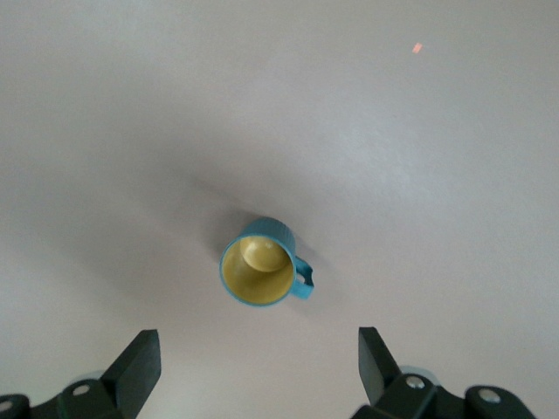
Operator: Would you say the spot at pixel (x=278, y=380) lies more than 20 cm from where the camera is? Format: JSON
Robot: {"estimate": true}
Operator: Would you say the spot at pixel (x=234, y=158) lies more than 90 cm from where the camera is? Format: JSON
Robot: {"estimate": false}
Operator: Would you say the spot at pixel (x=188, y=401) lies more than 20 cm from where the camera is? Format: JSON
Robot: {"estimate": true}
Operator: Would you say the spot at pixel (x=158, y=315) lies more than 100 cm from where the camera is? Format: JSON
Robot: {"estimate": false}
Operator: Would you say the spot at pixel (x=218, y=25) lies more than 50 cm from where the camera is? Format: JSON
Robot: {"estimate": false}
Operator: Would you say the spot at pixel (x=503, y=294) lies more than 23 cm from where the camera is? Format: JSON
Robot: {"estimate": true}
